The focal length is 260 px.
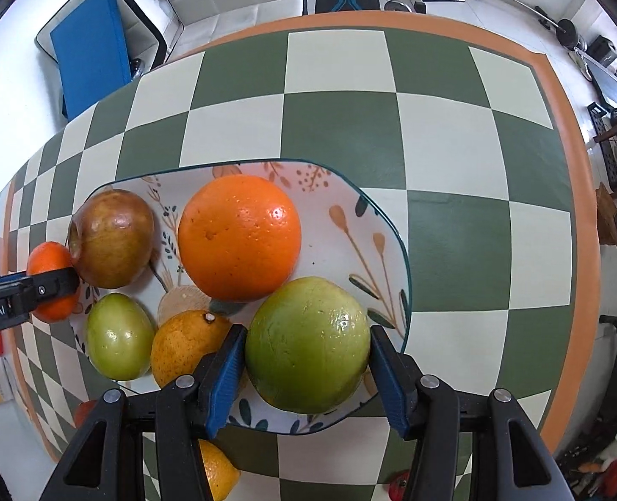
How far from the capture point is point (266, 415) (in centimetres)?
13.3

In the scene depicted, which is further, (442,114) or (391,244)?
(442,114)

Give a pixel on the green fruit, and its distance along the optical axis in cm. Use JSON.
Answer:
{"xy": [308, 345], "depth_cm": 8.8}

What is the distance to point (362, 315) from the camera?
101mm

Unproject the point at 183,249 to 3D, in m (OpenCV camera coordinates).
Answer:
(-0.059, -0.001, 0.113)

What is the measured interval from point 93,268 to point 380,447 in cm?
22.4

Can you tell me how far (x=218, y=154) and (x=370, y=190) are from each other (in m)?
0.106

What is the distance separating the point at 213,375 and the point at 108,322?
0.103 m

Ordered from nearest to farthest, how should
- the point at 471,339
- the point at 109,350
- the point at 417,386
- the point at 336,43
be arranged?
1. the point at 417,386
2. the point at 109,350
3. the point at 471,339
4. the point at 336,43

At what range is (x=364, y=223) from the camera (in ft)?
0.425

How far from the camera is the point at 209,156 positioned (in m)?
0.169

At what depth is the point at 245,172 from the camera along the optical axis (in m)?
0.137

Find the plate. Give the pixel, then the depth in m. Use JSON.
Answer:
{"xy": [342, 230], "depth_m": 0.139}

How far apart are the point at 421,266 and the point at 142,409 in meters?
0.155

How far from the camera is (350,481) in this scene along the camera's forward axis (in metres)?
0.144

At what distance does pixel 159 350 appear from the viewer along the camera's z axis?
0.351 feet

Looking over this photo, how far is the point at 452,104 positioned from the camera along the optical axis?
0.147 meters

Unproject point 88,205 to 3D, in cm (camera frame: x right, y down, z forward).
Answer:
(-13.2, -2.9, 11.4)

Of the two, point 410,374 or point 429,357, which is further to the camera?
point 429,357
